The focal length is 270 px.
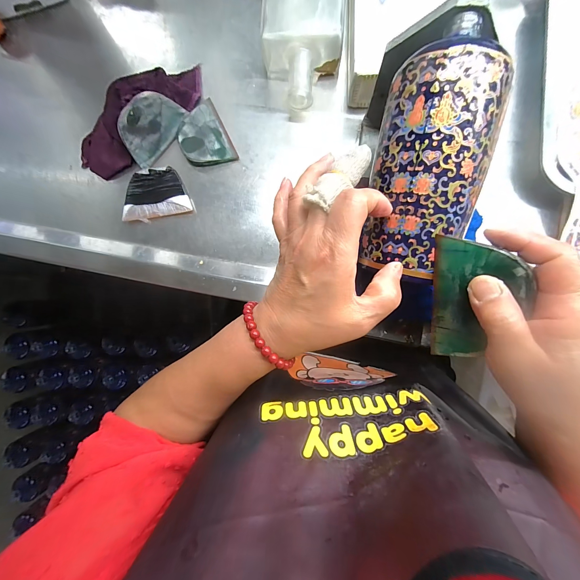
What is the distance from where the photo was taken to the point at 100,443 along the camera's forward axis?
0.759 feet

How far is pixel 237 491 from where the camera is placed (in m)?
0.163

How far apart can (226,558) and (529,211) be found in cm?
43.6

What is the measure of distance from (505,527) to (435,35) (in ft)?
1.015

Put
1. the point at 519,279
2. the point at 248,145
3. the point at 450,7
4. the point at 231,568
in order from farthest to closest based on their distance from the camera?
the point at 248,145 > the point at 450,7 > the point at 519,279 > the point at 231,568

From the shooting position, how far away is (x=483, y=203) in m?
0.365

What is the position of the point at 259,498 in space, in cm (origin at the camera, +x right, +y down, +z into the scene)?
(-1.8, 12.3, 15.8)

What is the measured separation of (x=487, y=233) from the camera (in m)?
0.180

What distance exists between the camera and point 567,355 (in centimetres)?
15.3

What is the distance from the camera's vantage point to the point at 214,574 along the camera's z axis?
130 millimetres

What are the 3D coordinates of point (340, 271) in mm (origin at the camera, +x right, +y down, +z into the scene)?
(32, -12, 172)

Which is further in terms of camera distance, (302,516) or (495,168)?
(495,168)

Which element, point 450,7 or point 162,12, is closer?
point 450,7

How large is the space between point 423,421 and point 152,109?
16.44 inches

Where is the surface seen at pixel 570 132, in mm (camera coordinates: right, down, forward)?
(301, -169, 288)

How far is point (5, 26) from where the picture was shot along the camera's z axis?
363 millimetres

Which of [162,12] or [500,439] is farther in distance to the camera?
[162,12]

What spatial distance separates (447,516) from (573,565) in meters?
0.104

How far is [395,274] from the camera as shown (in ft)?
0.625

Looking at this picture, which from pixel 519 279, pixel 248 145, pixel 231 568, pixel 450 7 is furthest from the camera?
pixel 248 145

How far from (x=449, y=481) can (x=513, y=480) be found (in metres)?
0.095

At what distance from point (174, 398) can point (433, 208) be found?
0.255 metres

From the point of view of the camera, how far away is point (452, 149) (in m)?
0.179
